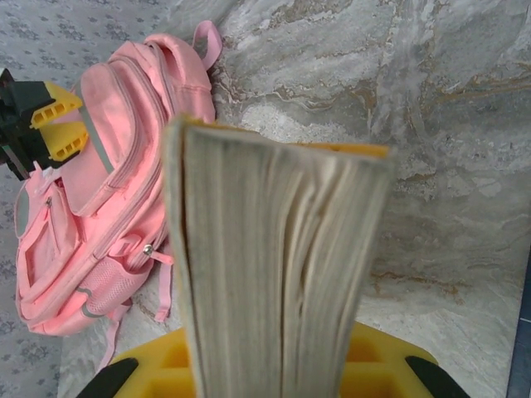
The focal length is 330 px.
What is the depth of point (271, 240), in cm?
5.2
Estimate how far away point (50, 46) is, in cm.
66.1
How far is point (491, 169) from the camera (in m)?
0.204
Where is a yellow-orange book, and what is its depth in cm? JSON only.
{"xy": [274, 249], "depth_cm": 5.2}
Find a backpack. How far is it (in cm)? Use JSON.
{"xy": [99, 207], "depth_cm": 40.7}
